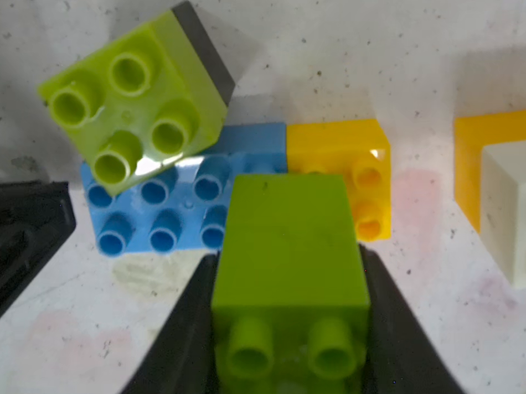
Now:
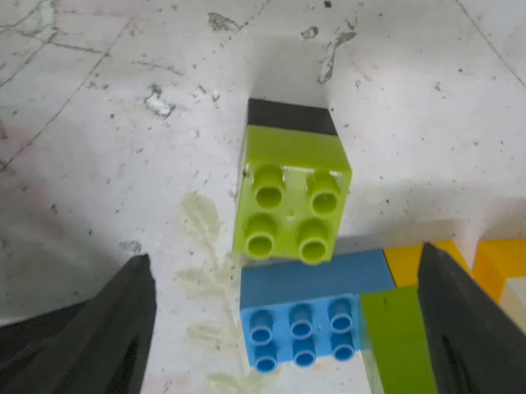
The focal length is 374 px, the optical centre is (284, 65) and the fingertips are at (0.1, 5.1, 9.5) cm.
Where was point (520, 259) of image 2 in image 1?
[505, 127]
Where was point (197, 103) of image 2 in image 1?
out of view
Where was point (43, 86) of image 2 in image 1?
out of view
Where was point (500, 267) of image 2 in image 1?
[478, 140]
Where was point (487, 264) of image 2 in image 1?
[465, 142]
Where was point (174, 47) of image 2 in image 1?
out of view
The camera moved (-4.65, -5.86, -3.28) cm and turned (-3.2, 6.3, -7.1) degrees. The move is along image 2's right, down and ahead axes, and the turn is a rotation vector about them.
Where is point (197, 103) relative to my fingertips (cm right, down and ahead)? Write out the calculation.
Same point in image 1: out of view, so can't triangulate
Depth by eye ≈ 14.0 cm
Right of the camera = (x - centre x) × depth / focal length = (197 - 284) × 14.0 / 374 = -3.3 cm
Down from the camera = (y - centre y) × depth / focal length = (103 - 65) × 14.0 / 374 = 1.4 cm
From the fingertips = (right, down, depth) - fingertips = (-3.3, 1.4, 14.0) - (0.1, 5.1, 9.5) = (-3.4, -3.7, 4.5) cm
Between the fingers? no
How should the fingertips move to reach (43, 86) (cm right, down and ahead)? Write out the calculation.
Same point in image 1: out of view, so can't triangulate
Depth by eye ≈ 13.4 cm
Right of the camera = (x - centre x) × depth / focal length = (43 - 284) × 13.4 / 374 = -8.6 cm
Down from the camera = (y - centre y) × depth / focal length = (86 - 65) × 13.4 / 374 = 0.8 cm
From the fingertips = (right, down, depth) - fingertips = (-8.6, 0.8, 13.4) - (0.1, 5.1, 9.5) = (-8.7, -4.3, 3.9) cm
Between the fingers? no
